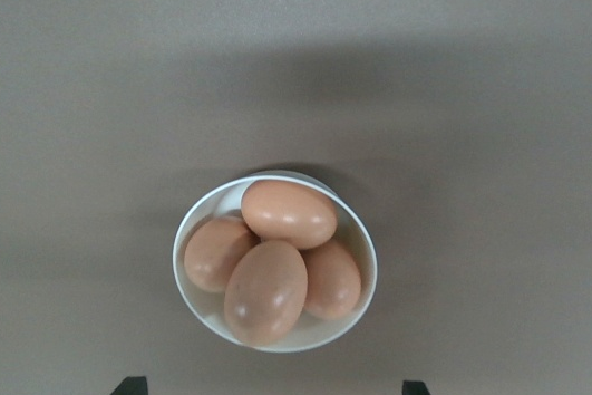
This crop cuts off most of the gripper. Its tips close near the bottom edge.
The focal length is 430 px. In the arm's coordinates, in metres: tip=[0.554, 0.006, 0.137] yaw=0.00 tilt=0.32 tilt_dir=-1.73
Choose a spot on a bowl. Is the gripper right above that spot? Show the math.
Bowl: at (310, 334)
Going straight down, the gripper lands at: (294, 274)
Error right in the image ≈ 0.009 m
Error up in the image ≈ -0.052 m
Image right, in the arm's axes = (cos(yaw), sin(yaw)) = (cos(0.00), sin(0.00)) = (1.000, 0.000)
Image up, in the arm's axes = (-sin(yaw), cos(yaw)) = (0.000, 1.000)
Move = error right × image right + error up × image up = 0.009 × (1.000, 0.000) + (-0.052) × (0.000, 1.000) = (0.009, -0.052) m
New position = tip + move = (0.554, 0.006) + (0.009, -0.052) = (0.563, -0.046) m
Length of the move = √(0.009² + (-0.052)²) = 0.053 m
Lined up (within 0.02 m)? 0.053 ≥ 0.02, so no
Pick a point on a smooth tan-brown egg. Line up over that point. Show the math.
Smooth tan-brown egg: at (332, 270)
Going straight down, the gripper lands at: (294, 274)
Error right in the image ≈ 0.022 m
Error up in the image ≈ -0.003 m
Image right, in the arm's axes = (cos(yaw), sin(yaw)) = (cos(0.00), sin(0.00)) = (1.000, 0.000)
Image up, in the arm's axes = (-sin(yaw), cos(yaw)) = (0.000, 1.000)
Move = error right × image right + error up × image up = 0.022 × (1.000, 0.000) + (-0.003) × (0.000, 1.000) = (0.022, -0.003) m
New position = tip + move = (0.554, 0.006) + (0.022, -0.003) = (0.576, 0.003) m
Length of the move = √(0.022² + (-0.003)²) = 0.022 m
Lined up before moving (within 0.02 m)? 0.022 ≥ 0.02, so no
